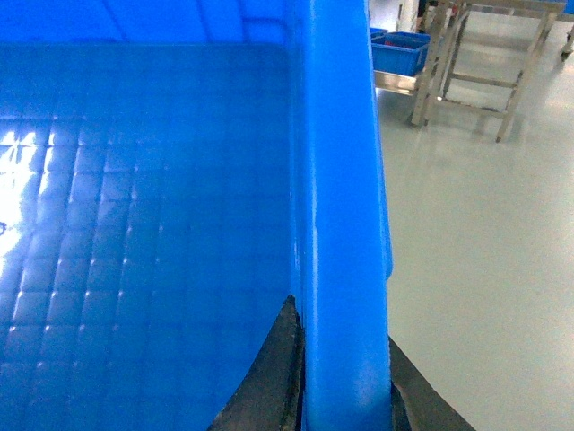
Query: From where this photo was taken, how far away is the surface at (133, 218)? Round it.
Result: roughly 9 inches
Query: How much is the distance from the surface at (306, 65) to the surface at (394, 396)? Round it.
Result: roughly 3 inches
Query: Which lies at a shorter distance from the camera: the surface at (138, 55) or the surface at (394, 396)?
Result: the surface at (394, 396)
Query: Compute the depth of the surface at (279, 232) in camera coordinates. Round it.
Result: roughly 9 inches
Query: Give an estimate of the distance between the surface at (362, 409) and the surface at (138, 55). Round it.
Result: roughly 12 inches
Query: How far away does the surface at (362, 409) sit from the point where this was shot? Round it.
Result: roughly 3 inches
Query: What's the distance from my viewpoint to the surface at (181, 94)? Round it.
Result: roughly 10 inches
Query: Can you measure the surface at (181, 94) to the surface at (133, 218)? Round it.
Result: roughly 4 inches
